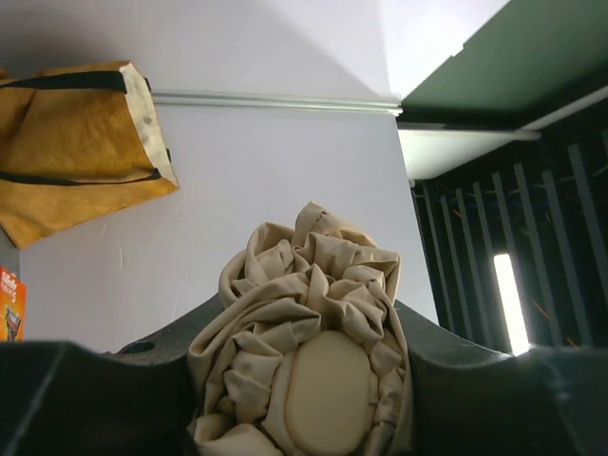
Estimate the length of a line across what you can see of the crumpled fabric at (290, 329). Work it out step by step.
Actual size ≈ 4.5 cm
Edges: (203, 329), (402, 329)
Size in the image = 402 - 203 = 199 px
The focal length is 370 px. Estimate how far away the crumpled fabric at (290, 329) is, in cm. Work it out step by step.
Distance from the camera = focal length * actual size / size in the image = 370 * 4.5 / 199 = 8.4 cm
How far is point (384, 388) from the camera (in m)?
0.080
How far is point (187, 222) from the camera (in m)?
0.833
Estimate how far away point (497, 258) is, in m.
2.135
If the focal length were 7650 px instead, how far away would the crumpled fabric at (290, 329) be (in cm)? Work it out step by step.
Distance from the camera = focal length * actual size / size in the image = 7650 * 4.5 / 199 = 173.0 cm
